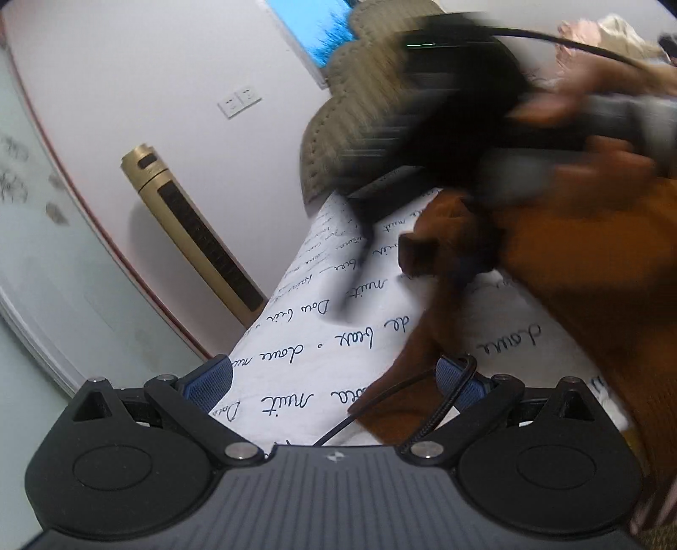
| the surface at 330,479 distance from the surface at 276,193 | 49.8 in |
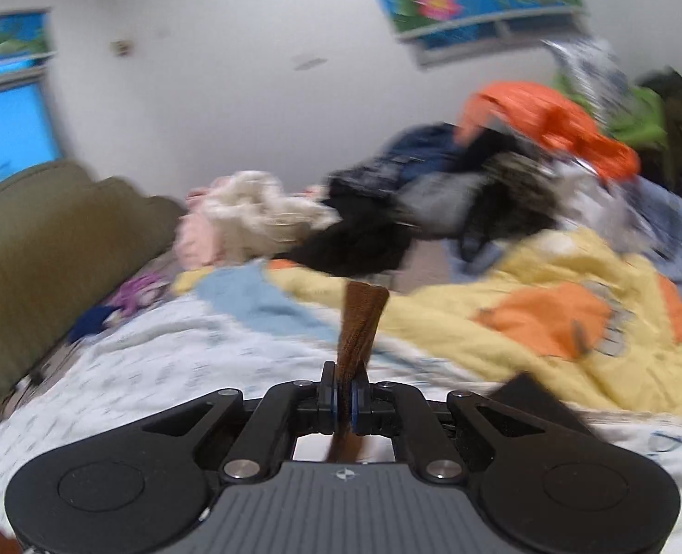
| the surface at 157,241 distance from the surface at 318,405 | 81.2 in |
